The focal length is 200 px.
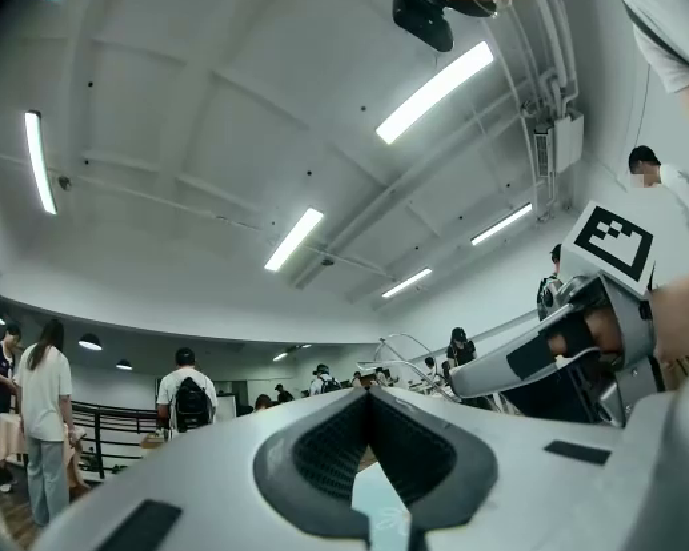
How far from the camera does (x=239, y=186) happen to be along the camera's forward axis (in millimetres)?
2704

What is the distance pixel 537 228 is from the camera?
11.604ft

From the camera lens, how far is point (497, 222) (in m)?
3.13

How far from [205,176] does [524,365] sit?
11.370 feet

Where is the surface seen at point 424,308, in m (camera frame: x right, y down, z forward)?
(2.193, 0.887, 5.201)

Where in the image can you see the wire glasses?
(404, 344)

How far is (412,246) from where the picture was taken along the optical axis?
13.800 ft

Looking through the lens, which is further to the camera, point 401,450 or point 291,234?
point 291,234

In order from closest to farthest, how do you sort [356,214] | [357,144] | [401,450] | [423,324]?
[401,450], [357,144], [356,214], [423,324]

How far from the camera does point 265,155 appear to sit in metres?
2.42

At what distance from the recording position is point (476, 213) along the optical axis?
11.397 feet

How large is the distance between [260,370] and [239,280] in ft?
9.32

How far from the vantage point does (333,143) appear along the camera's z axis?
2379 millimetres

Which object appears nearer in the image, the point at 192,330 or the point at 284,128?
the point at 284,128

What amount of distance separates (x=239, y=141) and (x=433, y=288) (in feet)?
17.16

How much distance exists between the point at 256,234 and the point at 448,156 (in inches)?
129.07

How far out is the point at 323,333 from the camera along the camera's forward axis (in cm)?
448.9

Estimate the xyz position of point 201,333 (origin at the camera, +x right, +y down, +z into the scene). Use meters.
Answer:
(-2.353, 0.907, 2.884)
